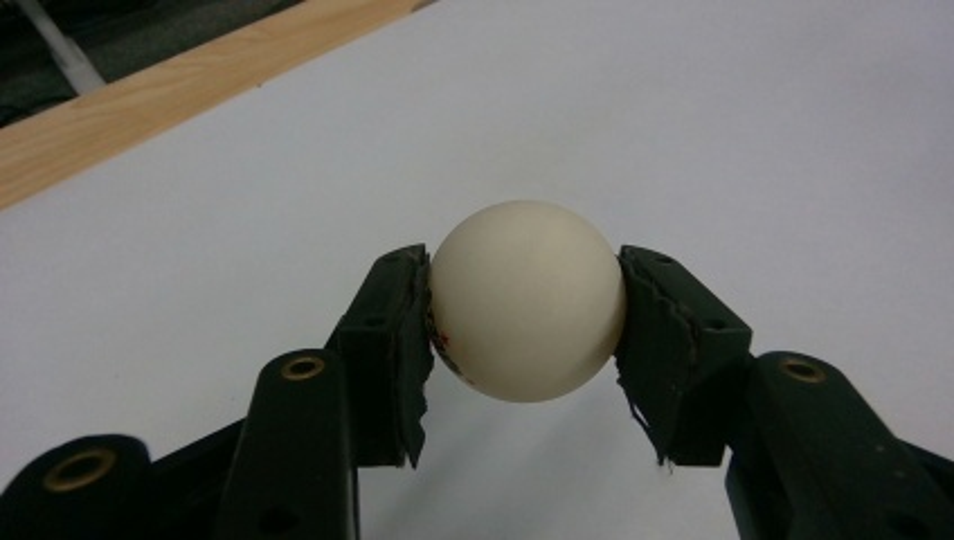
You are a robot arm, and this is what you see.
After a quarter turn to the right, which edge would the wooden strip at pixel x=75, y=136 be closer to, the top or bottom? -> Top.
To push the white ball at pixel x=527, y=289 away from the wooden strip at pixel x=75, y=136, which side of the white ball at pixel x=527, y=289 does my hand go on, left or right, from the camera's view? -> Left.
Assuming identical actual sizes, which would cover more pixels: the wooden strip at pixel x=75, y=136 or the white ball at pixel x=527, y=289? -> The white ball.
